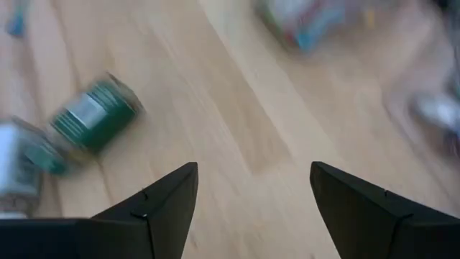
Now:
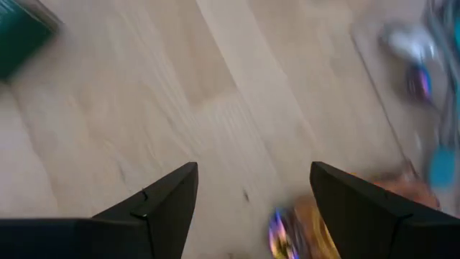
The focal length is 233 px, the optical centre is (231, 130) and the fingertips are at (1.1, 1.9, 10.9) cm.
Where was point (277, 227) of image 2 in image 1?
out of view
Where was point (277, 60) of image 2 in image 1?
[323, 129]
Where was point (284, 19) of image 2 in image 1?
[325, 94]
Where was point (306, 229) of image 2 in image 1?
out of view
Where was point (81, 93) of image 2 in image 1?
[157, 164]
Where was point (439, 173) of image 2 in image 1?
out of view
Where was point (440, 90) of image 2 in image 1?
out of view
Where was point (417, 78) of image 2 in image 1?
[457, 143]
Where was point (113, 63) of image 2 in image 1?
[184, 138]
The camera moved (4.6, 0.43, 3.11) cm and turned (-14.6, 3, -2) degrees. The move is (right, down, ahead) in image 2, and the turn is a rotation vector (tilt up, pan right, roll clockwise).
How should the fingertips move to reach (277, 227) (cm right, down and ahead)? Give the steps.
Match in image 1: out of view, so can't triangulate
Estimated depth ≈ 19.2 cm
Right of the camera = (x − centre x) × depth / focal length = (277 − 231) × 19.2 / 233 = 3.8 cm
Down from the camera = (y − centre y) × depth / focal length = (227 − 130) × 19.2 / 233 = 8.0 cm
From the fingertips = (right, down, depth) − fingertips = (3.8, 8.0, 19.2) − (1.1, 1.9, 10.9) = (2.7, 6.1, 8.3) cm
Between the fingers? no
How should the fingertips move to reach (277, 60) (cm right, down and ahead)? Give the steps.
Match in image 1: (323, 129)
Lens distortion: small
Without the rotation = (323, 129) rotated by (14.6, -3, 2) degrees = (313, 72)
Parallax in x = 313 − 277 = 36 px
Pixels from centre = 313 − 231 = 82 px
Depth = (focal length × move right − pixels from centre × move ahead) / parallax = (233 × 4.6 − 82 × 3.11) / 36 = (1071.8 − 255.02) / 36 = 816.78 / 36 = 22.7 cm
Right of the camera = (x − centre x) × depth / focal length = (277 − 231) × 22.7 / 233 = 4.5 cm
Down from the camera = (y − centre y) × depth / focal length = (60 − 130) × 22.7 / 233 = -6.8 cm
From the fingertips = (right, down, depth) − fingertips = (4.5, -6.8, 22.7) − (1.1, 1.9, 10.9) = (3.4, -8.7, 11.8) cm
Between the fingers? no
